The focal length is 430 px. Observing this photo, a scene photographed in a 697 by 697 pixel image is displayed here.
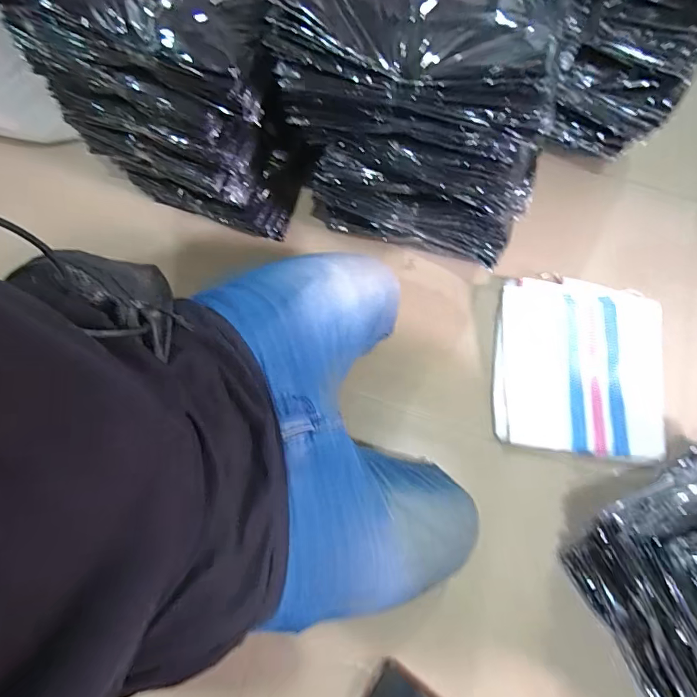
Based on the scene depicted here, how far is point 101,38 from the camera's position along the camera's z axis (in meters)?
0.493

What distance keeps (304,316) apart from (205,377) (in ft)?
0.492

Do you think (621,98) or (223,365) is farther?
(621,98)

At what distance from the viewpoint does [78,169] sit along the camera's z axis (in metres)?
0.846

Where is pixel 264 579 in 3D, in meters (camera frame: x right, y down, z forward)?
(-0.078, 0.217, 0.435)

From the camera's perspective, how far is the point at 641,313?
741mm

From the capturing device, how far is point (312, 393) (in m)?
0.513

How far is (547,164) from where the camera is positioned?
0.799 metres

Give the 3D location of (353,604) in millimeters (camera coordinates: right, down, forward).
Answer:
(8, 278, 499)

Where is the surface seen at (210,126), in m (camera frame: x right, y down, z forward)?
(-0.191, -0.312, 0.580)

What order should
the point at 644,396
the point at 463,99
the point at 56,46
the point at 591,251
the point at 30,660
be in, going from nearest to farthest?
the point at 30,660 < the point at 463,99 < the point at 56,46 < the point at 644,396 < the point at 591,251

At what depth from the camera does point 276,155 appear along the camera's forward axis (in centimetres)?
81.1

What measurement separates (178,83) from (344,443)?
49.6cm

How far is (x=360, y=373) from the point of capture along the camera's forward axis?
83.0cm

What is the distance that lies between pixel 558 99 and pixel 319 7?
17.95 inches

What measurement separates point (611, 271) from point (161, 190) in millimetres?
907

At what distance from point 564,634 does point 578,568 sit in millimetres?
133

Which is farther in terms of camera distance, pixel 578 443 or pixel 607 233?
pixel 607 233

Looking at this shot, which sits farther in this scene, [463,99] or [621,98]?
[621,98]

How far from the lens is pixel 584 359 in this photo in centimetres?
75.5

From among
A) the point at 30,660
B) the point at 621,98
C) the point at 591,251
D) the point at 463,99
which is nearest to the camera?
the point at 30,660

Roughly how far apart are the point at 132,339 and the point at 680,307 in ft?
3.188

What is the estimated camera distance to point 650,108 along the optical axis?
0.615 m
